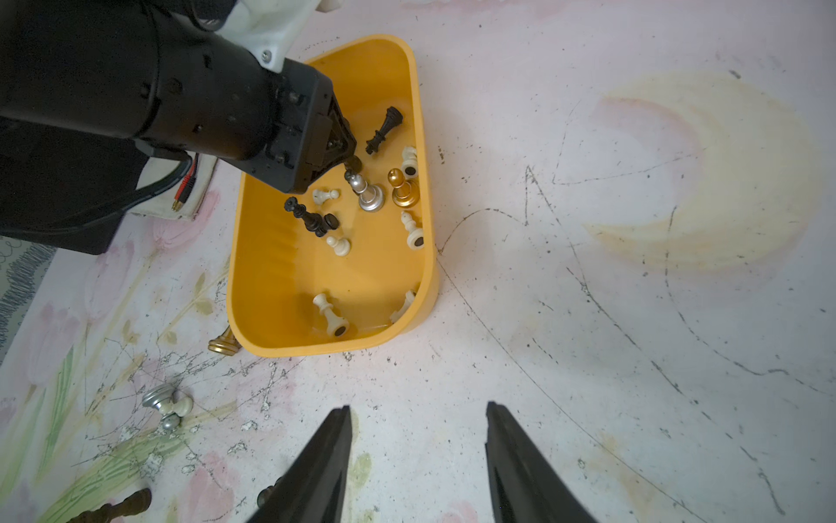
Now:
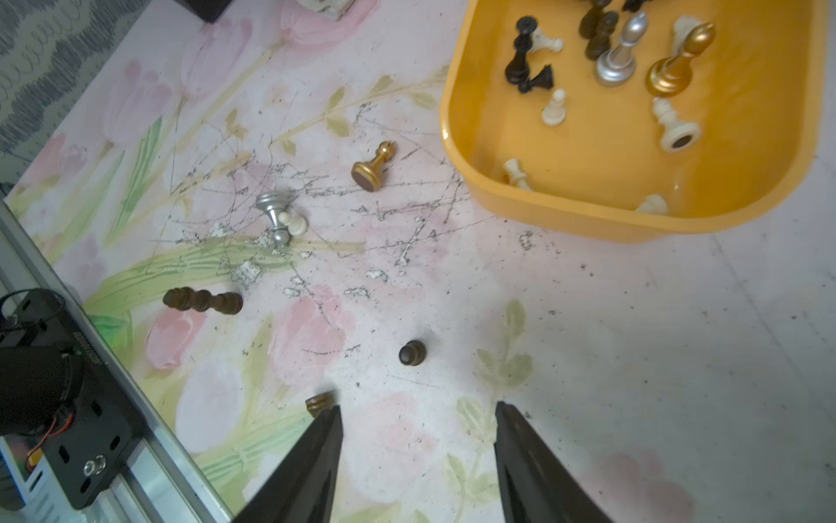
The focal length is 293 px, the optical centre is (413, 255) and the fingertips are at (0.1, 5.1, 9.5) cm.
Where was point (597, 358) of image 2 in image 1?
[413, 435]
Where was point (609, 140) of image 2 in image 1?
[382, 252]
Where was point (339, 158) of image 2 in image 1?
[208, 333]
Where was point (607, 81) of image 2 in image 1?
[369, 210]
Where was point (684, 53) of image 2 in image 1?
[405, 177]
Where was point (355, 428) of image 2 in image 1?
out of view
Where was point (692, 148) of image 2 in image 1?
[426, 244]
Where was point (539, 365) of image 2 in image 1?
[375, 458]
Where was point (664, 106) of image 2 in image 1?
[405, 218]
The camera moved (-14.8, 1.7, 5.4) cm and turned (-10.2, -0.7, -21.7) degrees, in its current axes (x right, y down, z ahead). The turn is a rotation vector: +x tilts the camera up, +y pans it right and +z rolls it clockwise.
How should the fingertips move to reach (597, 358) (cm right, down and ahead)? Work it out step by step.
Same point in image 1: (413, 435)
Lens distortion: small
With the camera's turn undone = (413, 435) rotated by (10.2, 0.7, 21.7) degrees = (365, 360)
Disparity in x = 365 - 597 = -232 px
Pixels from centre = 365 - 413 = -48 px
Depth = (focal length * move right - pixels from centre * move ahead) / disparity = (293 * (-14.8) - (-48) * 5.4) / (-232) = (-4336.4 - (-259.2)) / (-232) = -4077.2 / (-232) = 17.6 cm
Right of the camera ~ 11.1 cm
Down from the camera ~ 5.8 cm
From the fingertips = (right, down, depth) - fingertips = (11.1, 5.8, 17.6) - (0.1, 5.1, 9.5) = (11.0, 0.7, 8.1) cm
Would the fingertips close on that exact spot? no
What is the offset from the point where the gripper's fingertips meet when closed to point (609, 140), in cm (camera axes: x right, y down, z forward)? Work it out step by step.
Same point in image 1: (382, 252)
Lens distortion: small
With the camera's turn undone = (382, 252) rotated by (10.2, 0.7, 21.7) degrees = (398, 190)
Disparity in x = 398 - 609 = -211 px
Pixels from centre = 398 - 413 = -15 px
Depth = (focal length * move right - pixels from centre * move ahead) / disparity = (293 * (-14.8) - (-15) * 5.4) / (-211) = (-4336.4 - (-81)) / (-211) = -4255.4 / (-211) = 20.2 cm
Right of the camera ~ 13.6 cm
Down from the camera ~ -7.4 cm
From the fingertips = (right, down, depth) - fingertips = (13.6, -7.4, 20.2) - (0.1, 5.1, 9.5) = (13.5, -12.5, 10.7) cm
Would the fingertips close on that exact spot? no
